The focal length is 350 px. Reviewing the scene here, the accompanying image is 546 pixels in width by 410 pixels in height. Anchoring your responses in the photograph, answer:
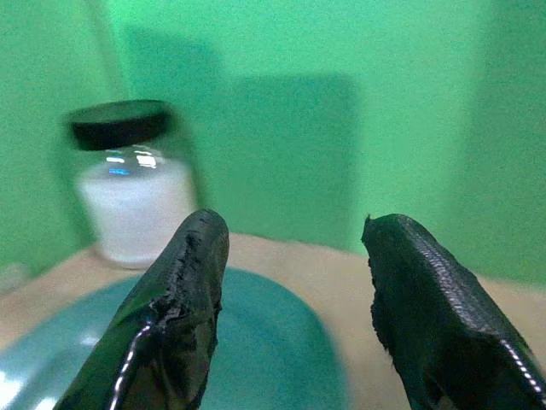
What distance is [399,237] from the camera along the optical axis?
81 millimetres

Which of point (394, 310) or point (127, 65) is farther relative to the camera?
point (127, 65)

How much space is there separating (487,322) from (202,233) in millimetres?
60

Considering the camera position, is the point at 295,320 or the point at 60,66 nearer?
the point at 295,320

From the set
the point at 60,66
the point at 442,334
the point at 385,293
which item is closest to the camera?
the point at 442,334

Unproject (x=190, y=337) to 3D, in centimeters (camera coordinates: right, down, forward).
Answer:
(-1.5, 2.6, 6.5)

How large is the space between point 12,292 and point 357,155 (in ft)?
1.18

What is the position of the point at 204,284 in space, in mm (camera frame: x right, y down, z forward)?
(-14, 17, 72)

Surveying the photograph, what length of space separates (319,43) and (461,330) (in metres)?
0.29

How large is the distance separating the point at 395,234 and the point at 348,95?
0.25m

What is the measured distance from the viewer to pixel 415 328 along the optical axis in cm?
7.0

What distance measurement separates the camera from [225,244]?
0.10 metres

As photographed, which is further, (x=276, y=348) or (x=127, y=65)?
(x=127, y=65)

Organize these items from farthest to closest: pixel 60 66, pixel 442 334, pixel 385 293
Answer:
pixel 60 66
pixel 385 293
pixel 442 334

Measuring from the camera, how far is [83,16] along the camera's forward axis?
1.167 ft

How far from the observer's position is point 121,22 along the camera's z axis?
0.37m

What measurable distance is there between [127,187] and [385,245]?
0.30 meters

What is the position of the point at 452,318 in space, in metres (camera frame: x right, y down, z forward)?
(0.032, 0.021, 0.061)

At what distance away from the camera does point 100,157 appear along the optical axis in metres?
0.32

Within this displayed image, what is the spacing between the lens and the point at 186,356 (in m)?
0.07

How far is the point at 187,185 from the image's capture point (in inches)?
14.13

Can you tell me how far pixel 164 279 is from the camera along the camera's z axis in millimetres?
65
